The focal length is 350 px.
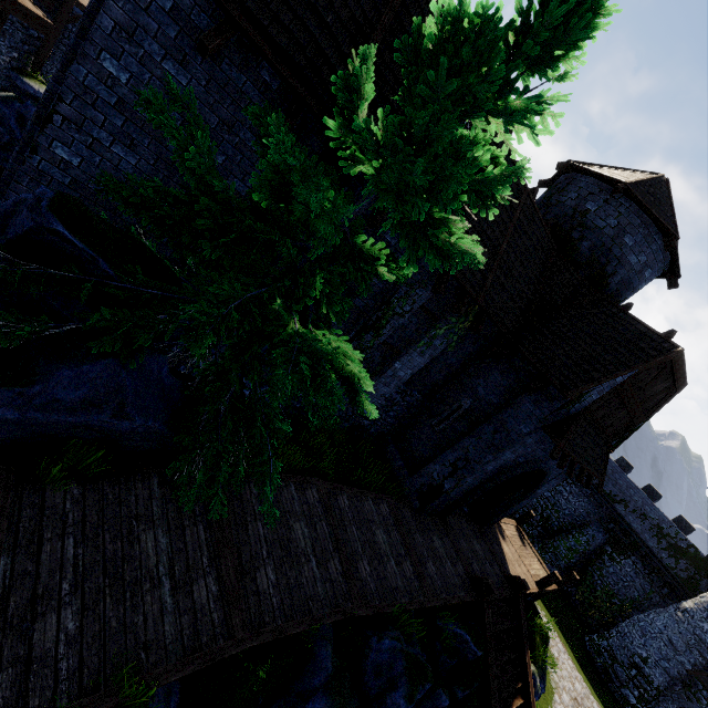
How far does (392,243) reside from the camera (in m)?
8.35

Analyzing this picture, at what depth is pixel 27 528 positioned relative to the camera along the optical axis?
429 centimetres

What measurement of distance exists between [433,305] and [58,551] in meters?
9.05

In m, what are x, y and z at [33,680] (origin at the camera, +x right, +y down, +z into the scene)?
(-3.19, 3.26, 3.53)

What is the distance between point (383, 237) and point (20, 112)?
10.7 metres

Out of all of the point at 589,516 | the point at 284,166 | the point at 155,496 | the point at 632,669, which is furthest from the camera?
the point at 589,516

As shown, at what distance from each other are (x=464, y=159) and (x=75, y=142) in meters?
5.92

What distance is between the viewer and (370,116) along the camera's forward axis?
6395 mm

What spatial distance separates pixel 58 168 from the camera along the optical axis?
558 cm

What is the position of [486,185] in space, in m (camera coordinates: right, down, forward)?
(1.73, -2.21, 4.64)

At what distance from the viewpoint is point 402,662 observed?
673 centimetres

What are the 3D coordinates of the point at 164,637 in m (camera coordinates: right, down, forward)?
(-2.43, 3.63, 4.53)

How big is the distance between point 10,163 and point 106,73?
2.39 m

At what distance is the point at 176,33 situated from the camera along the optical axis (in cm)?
503

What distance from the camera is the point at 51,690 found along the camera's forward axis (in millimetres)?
3566

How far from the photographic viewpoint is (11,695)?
3375 millimetres

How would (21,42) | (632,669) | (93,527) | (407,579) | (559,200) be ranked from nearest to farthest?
(93,527) < (407,579) < (559,200) < (21,42) < (632,669)

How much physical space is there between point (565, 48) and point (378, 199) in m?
2.54

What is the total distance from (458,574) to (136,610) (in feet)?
30.8

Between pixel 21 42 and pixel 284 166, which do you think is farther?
pixel 21 42

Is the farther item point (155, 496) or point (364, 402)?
point (155, 496)

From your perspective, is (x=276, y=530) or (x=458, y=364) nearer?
(x=276, y=530)

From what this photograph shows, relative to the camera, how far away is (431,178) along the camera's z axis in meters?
3.43
